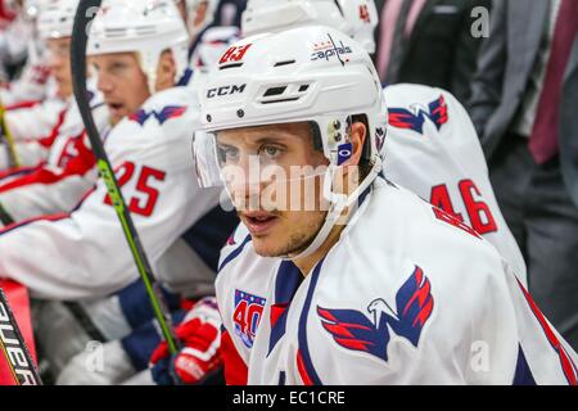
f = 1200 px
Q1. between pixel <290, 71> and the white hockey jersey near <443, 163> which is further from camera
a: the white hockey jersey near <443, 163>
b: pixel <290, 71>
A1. a

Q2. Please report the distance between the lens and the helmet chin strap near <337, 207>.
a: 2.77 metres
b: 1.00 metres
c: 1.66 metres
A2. c

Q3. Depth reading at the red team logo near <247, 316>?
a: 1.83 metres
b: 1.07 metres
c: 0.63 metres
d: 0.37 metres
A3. a

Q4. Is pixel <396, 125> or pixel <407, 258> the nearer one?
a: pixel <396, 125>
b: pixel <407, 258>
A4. b

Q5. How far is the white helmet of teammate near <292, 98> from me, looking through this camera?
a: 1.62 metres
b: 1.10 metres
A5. a

